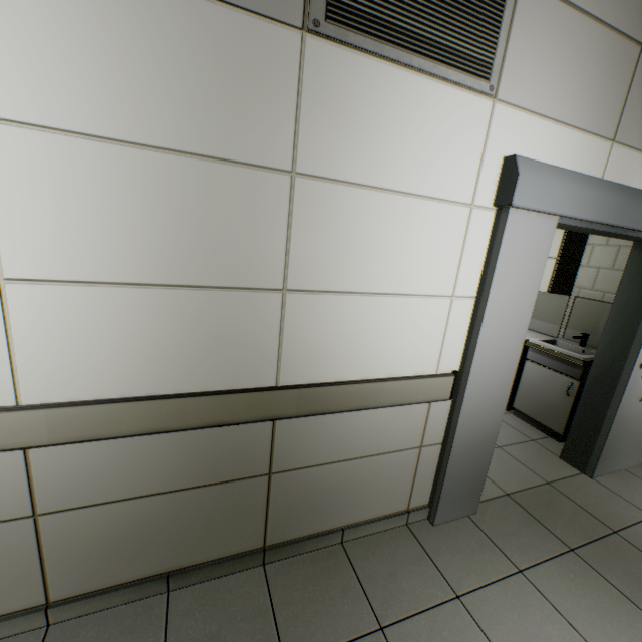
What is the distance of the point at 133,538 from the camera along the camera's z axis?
154 centimetres

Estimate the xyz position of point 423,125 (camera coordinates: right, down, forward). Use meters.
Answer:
(0.48, -0.91, 1.50)

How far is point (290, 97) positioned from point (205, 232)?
0.63 meters

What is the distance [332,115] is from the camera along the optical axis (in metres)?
1.34

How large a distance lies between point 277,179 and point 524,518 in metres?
2.88

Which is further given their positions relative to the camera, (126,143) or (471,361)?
(471,361)

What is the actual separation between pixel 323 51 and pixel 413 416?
1901 mm

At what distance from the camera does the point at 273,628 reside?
1.57m

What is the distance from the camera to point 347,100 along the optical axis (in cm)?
135

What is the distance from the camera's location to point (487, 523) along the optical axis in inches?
91.3

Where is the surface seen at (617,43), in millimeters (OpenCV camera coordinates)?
(1638, -1532, 1773)

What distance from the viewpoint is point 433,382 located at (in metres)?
1.91

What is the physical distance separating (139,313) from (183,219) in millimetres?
414

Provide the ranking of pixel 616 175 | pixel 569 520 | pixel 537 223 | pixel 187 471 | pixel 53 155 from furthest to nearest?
pixel 569 520
pixel 616 175
pixel 537 223
pixel 187 471
pixel 53 155

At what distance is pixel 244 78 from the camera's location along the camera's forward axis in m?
1.20

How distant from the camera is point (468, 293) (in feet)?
6.18

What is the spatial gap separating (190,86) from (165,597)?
2.34 m

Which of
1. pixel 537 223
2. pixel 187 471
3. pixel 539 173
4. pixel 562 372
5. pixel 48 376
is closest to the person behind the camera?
pixel 48 376

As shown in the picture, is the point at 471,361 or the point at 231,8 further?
the point at 471,361

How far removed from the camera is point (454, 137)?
1.57 meters

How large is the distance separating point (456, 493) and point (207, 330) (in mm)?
2032

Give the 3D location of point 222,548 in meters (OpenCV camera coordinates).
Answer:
(-0.54, 1.24, 1.75)

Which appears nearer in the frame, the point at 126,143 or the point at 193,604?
the point at 126,143
